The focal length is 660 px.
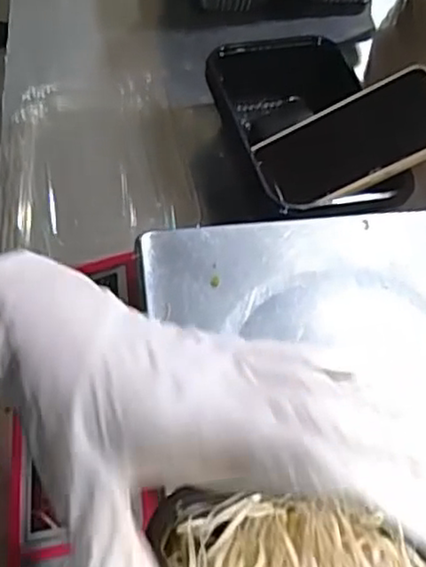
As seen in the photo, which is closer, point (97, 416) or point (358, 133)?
point (97, 416)

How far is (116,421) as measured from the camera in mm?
224

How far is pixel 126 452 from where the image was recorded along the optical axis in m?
0.225

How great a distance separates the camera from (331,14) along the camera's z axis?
694mm

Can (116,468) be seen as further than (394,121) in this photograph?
No

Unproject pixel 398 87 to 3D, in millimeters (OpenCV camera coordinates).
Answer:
(147, -156, 517)

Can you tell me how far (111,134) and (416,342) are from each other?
0.346m

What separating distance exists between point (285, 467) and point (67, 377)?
0.248 ft

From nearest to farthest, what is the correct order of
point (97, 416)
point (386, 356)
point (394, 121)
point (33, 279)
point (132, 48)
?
1. point (97, 416)
2. point (33, 279)
3. point (386, 356)
4. point (394, 121)
5. point (132, 48)

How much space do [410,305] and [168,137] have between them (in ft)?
0.985

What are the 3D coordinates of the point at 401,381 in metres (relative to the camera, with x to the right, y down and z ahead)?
(0.106, 0.053, 0.395)

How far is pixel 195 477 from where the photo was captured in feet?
0.752

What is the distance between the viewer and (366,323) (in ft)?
1.340

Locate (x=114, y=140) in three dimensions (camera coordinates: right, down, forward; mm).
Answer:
(-94, -137, 615)

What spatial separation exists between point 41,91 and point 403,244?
0.348 metres

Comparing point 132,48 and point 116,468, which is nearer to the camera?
point 116,468

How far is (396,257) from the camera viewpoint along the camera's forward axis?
42.4 cm

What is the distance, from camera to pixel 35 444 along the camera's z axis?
233 mm

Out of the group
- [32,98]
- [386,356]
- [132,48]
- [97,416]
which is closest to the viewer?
[97,416]

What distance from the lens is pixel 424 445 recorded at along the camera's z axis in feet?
1.249

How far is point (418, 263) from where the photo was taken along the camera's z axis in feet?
1.387

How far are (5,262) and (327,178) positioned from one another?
322 mm
